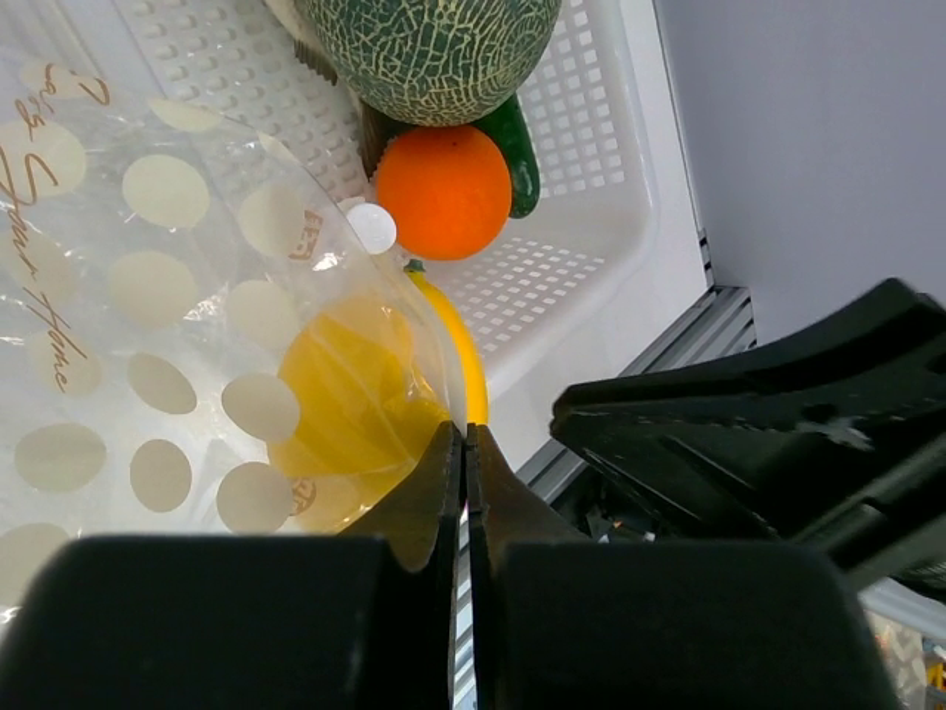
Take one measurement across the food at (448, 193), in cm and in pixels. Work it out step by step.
Real span: about 7.4 cm
Edges: (377, 196), (511, 191)
Apparent span = sqrt((511 - 377)^2 + (196 - 191)^2) = 134 px
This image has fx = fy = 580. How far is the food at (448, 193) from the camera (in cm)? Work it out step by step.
Distance = focal length * real span / apparent span = 580 * 7.4 / 134 = 32.0 cm
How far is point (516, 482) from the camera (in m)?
0.10
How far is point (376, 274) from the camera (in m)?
0.16
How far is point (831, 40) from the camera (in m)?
0.50
